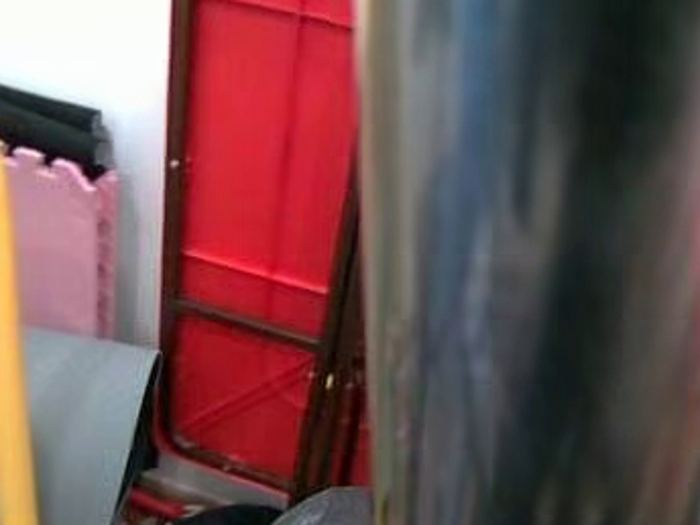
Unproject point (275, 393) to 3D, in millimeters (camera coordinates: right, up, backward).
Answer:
(-90, -161, -1001)

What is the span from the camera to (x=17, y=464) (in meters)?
0.82

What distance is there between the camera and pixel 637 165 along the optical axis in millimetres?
49

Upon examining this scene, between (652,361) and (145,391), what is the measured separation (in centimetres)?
93.3

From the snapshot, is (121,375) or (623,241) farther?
(121,375)

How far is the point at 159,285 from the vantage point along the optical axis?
97.6 centimetres

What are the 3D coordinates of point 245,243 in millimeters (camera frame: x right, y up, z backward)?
(-117, 20, -939)

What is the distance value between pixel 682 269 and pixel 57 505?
94.1cm

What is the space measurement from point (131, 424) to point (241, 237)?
0.24 m

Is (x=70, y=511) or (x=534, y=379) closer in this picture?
(x=534, y=379)

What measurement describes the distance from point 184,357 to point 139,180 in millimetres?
222

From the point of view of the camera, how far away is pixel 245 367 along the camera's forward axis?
999mm

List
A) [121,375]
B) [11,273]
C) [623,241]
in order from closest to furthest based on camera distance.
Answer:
[623,241], [11,273], [121,375]

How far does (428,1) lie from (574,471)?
0.03 m

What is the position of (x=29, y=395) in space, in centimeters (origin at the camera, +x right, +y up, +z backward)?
(-34.7, -14.5, -88.9)

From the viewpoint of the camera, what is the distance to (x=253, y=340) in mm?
982

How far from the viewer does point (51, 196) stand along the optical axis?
3.218 feet

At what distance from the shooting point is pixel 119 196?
40.83 inches

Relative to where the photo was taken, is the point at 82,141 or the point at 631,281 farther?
the point at 82,141

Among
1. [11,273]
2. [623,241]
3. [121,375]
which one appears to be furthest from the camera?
[121,375]

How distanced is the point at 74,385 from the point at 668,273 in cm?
92.6

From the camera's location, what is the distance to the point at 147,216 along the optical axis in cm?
104.0

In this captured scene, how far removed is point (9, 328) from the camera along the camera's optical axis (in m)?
0.76
